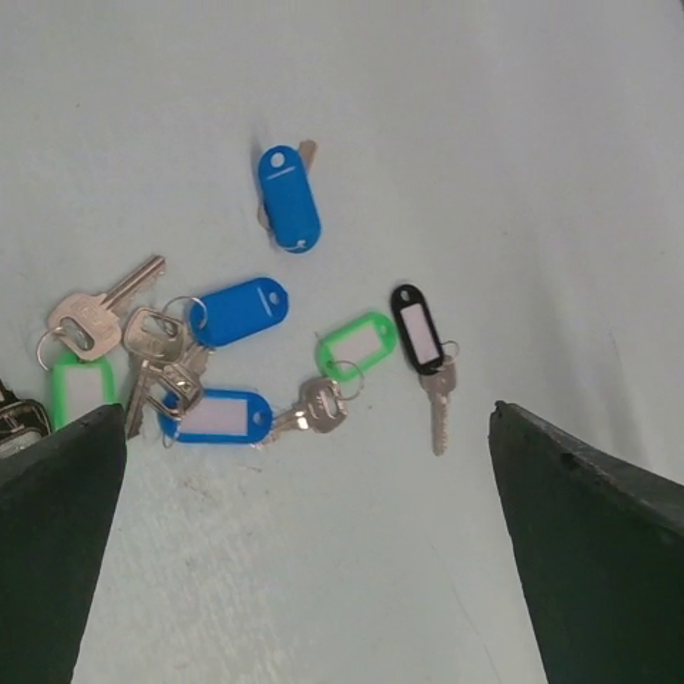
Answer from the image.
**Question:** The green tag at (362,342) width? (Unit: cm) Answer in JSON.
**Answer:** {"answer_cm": 2}

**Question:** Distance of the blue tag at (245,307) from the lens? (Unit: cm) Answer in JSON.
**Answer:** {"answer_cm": 26}

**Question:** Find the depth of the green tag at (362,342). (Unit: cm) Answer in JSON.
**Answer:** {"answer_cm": 30}

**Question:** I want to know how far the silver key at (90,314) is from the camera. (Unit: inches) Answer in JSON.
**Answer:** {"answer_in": 9}

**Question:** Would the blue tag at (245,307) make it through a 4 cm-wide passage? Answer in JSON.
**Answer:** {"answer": true}

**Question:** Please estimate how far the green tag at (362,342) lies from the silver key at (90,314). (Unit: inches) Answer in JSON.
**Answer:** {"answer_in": 5}

